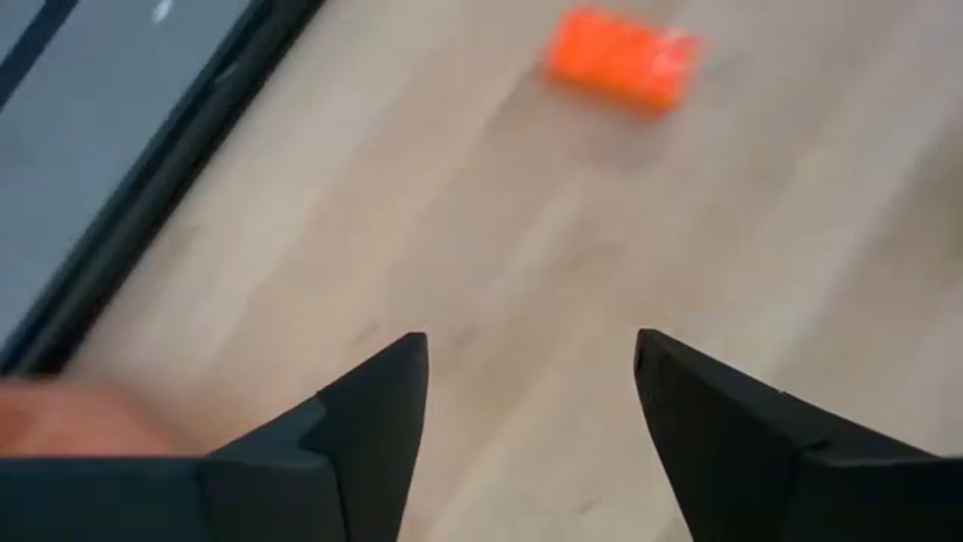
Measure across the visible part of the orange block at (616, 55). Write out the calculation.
Actual size ≈ 6.6 cm
Endpoints: (556, 36), (688, 78)
Size in the image = √((688 - 556)² + (78 - 36)²) = 139 px
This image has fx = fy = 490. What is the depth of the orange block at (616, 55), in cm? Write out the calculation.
Distance = focal length · actual size / size in the image = 490 · 6.6 / 139 = 23.3 cm
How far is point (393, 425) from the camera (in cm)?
8.1
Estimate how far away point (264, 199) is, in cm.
25.7
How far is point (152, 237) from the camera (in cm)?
25.5
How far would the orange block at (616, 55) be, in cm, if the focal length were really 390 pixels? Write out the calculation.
Distance = focal length · actual size / size in the image = 390 · 6.6 / 139 = 18.5 cm
